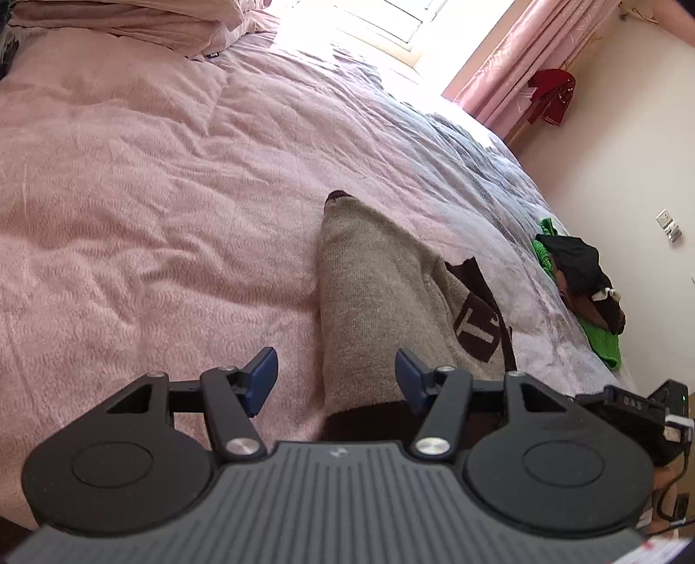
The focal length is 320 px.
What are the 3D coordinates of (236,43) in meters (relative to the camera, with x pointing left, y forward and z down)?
(0.270, 0.661, -0.614)

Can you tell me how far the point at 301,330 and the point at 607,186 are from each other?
202.3 cm

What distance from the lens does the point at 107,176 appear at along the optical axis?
0.772 feet

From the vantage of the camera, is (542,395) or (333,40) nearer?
(542,395)

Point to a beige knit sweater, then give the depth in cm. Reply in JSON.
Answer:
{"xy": [374, 286], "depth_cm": 23.5}

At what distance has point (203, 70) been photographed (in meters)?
0.471

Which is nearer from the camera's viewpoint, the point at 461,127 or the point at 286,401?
the point at 286,401

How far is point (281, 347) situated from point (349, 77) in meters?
0.884

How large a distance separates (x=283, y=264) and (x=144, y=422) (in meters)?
0.224

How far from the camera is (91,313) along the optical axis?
16.5cm

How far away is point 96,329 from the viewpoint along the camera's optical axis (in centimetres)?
16.2

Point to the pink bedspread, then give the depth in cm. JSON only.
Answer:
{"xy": [152, 195], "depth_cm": 26.2}

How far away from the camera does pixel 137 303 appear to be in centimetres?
19.5

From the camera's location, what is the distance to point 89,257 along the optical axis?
191 mm

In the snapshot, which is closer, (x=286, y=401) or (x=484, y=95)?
(x=286, y=401)

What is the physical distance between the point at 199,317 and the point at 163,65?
1.616ft

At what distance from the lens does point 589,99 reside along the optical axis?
143.4 centimetres

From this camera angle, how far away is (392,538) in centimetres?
3.7

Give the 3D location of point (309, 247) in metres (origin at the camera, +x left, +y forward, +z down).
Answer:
(0.028, 0.307, -0.027)
